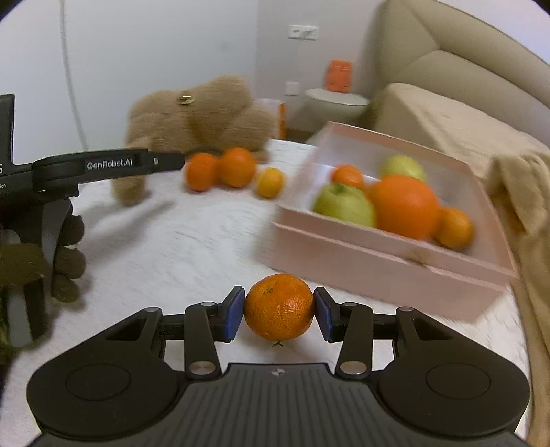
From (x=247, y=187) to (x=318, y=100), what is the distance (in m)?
1.08

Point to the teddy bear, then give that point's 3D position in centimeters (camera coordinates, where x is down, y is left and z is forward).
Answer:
(193,113), at (-15.0, 10.8, 28.9)

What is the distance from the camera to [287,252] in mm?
194

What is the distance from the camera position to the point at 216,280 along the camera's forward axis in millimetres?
203

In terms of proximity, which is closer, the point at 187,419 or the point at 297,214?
the point at 187,419

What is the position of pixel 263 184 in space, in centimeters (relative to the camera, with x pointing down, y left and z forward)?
(-5.1, 1.6, 27.4)

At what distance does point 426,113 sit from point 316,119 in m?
0.96

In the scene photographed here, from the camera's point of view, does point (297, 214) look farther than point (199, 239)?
No

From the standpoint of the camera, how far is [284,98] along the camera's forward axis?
1.48m

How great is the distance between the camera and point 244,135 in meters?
0.31

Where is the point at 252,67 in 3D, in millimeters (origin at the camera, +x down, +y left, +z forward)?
(-996, 157, 1321)

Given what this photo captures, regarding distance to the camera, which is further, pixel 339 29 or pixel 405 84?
pixel 339 29

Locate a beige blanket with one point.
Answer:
(523,213)

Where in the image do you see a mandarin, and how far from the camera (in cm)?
(278, 308), 11.4 cm

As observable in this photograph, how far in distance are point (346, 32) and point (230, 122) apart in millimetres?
1344

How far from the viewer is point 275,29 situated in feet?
3.85

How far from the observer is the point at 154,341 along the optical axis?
0.217 ft

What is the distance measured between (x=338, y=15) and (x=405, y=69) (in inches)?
19.75

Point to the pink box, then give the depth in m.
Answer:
(378,272), 0.173 m

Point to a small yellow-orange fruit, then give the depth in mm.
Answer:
(271, 182), 272 mm

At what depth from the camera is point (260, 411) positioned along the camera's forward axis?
4.3cm

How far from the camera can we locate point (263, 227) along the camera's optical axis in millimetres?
250
